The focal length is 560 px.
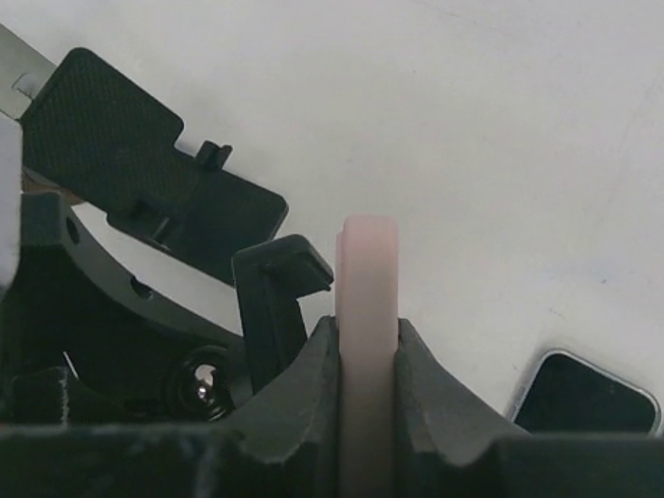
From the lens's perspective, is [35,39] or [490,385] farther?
[35,39]

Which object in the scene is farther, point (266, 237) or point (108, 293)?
point (266, 237)

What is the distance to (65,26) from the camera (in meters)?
0.472

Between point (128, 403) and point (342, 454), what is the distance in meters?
0.068

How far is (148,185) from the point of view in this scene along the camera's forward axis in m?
0.324

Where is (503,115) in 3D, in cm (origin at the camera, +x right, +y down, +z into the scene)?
(12.0, -9.3, 38.6)

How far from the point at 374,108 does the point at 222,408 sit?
28.0 centimetres

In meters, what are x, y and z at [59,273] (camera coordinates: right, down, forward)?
(-0.067, 0.006, 0.142)

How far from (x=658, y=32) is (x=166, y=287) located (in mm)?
392

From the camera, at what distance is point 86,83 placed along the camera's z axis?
302mm

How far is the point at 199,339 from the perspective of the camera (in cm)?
18.5

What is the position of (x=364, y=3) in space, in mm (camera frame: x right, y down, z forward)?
(25, -189, 434)

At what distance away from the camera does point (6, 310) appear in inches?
5.06

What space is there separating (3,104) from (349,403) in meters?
0.342

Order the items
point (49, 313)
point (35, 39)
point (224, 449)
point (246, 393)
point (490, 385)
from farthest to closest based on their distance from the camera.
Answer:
point (35, 39)
point (490, 385)
point (246, 393)
point (49, 313)
point (224, 449)

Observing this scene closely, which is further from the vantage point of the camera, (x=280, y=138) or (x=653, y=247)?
(x=280, y=138)

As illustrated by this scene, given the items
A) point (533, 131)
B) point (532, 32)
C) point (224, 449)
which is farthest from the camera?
point (532, 32)

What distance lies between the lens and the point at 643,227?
34.6 cm

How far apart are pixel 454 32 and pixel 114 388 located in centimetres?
36.3

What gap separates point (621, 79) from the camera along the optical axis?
38.1 centimetres

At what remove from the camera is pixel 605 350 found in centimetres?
32.7

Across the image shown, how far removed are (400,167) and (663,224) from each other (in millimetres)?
176

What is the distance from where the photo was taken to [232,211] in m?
0.390
